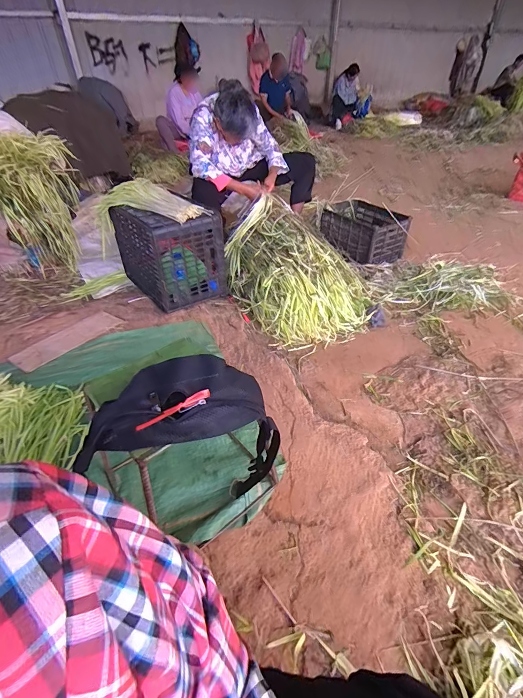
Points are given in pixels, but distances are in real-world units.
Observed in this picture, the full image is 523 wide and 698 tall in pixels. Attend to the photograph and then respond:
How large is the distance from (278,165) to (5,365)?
4.804 ft

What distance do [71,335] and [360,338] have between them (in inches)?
40.38

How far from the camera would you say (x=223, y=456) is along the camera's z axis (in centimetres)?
82.3

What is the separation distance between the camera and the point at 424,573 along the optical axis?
0.661m

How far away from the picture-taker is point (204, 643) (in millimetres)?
220

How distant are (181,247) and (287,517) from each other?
0.932 meters

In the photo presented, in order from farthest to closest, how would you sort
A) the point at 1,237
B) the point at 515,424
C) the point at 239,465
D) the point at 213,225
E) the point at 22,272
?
the point at 22,272 → the point at 1,237 → the point at 213,225 → the point at 515,424 → the point at 239,465

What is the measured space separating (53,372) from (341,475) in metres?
0.898

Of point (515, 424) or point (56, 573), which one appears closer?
point (56, 573)

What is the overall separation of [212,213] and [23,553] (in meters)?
1.205

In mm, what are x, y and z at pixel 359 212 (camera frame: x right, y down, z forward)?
(537, -748, 1838)

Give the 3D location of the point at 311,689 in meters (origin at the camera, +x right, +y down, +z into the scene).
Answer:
(0.045, 0.303, 0.298)

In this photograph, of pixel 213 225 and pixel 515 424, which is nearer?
pixel 515 424

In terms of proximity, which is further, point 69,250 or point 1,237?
point 69,250

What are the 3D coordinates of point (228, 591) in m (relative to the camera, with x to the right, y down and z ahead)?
(-0.061, 0.441, 0.609)

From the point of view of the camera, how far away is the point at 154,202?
1238 mm

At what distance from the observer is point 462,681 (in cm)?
52.3

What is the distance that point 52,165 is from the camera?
1.416 metres

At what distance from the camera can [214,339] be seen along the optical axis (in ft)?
3.885

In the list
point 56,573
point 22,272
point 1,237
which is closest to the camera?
point 56,573

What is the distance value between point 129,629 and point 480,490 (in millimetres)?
880

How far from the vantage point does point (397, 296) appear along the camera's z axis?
144.0cm

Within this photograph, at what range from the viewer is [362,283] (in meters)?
1.476
